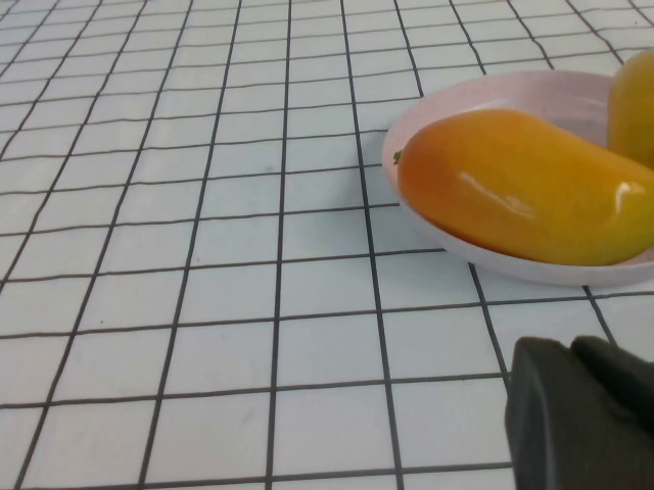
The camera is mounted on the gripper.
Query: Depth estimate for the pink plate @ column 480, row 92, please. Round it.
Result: Approximately 38cm.
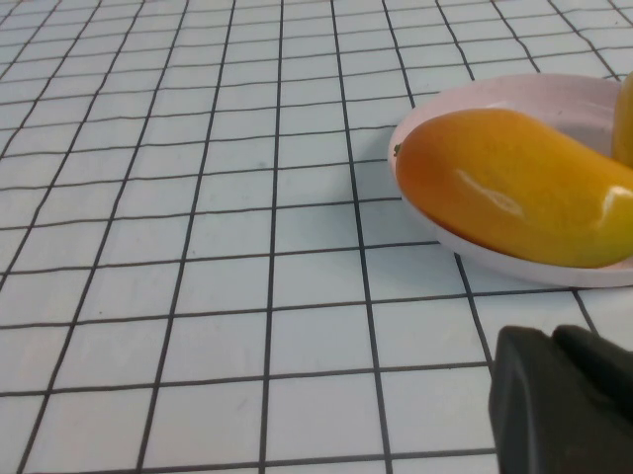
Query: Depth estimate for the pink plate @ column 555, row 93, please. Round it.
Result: Approximately 38cm.
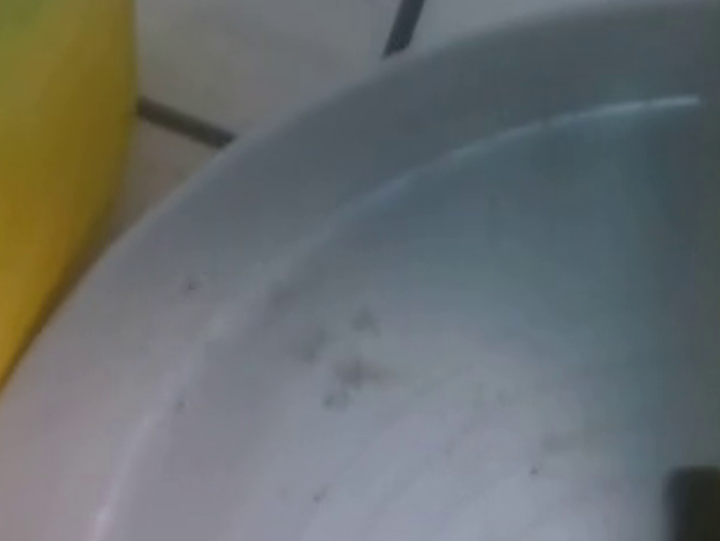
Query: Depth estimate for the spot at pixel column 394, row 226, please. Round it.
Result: Approximately 16cm.
